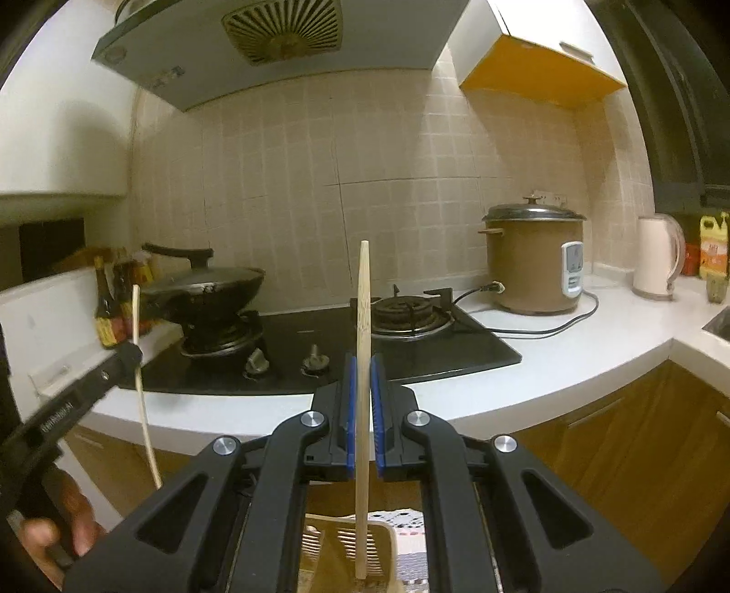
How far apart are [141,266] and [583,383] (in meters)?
1.177

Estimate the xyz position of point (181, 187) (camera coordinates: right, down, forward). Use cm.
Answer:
(-62.3, -37.6, 76.2)

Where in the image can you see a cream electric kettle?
(655,256)

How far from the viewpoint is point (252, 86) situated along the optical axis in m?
0.689

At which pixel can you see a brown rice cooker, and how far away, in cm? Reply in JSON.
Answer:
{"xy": [532, 260], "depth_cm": 52.0}

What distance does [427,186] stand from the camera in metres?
0.798

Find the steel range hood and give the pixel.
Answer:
(256, 50)

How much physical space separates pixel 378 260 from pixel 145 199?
89.0 centimetres

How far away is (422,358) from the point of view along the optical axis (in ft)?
1.404

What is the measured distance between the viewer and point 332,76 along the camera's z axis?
70.0 cm

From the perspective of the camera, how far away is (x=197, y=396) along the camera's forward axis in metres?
0.364

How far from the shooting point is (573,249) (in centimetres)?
47.7

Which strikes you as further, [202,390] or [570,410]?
[202,390]

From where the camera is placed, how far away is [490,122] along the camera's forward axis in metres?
0.746

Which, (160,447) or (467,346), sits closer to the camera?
(160,447)

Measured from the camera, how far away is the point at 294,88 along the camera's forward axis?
70.6 cm

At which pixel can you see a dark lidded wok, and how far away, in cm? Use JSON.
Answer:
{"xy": [205, 285], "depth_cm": 44.6}

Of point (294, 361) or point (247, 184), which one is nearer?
point (294, 361)

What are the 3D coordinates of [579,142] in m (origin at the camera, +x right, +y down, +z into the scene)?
(0.868, -0.624, 0.748)

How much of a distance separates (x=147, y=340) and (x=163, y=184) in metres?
0.541

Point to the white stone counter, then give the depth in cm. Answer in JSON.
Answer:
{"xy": [570, 347], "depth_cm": 37.8}

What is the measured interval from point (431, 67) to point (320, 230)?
684mm

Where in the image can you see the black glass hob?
[320, 356]
